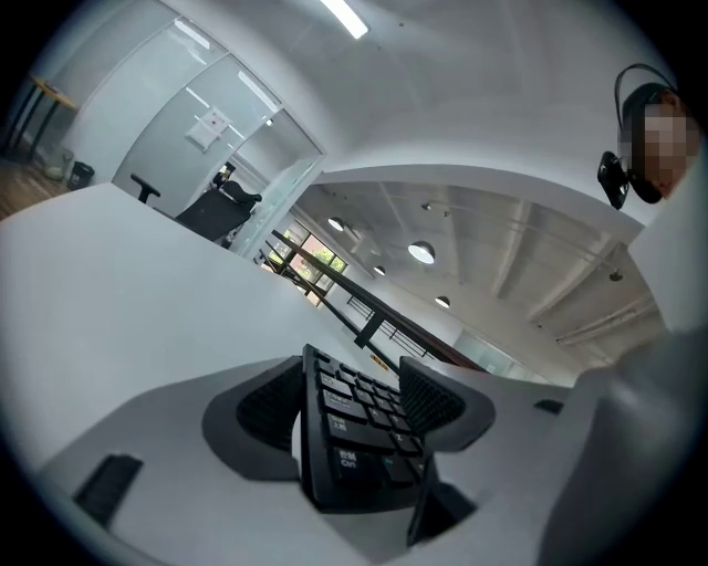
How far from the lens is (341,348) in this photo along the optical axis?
0.585m

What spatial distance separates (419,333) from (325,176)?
254.7 cm

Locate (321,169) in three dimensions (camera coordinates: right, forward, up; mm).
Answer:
(-466, 2224, 1658)

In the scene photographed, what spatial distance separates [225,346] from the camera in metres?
0.231

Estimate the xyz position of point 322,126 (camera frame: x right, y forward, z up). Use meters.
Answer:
(-0.436, 1.904, 2.235)

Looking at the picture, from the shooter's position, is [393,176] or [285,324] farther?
[393,176]

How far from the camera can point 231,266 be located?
553 millimetres

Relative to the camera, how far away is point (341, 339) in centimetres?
67.7

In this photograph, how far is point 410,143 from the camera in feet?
4.812

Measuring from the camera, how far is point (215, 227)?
2.810 feet

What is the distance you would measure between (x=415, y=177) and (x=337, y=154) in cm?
156.9

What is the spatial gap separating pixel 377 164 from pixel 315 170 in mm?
1096

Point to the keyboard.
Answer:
(354,438)

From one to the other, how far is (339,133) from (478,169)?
7.153 feet

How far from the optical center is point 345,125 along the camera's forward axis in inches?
80.21

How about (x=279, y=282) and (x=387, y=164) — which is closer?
(x=279, y=282)

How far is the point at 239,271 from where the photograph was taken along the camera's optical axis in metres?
0.577

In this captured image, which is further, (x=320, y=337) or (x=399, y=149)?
(x=399, y=149)
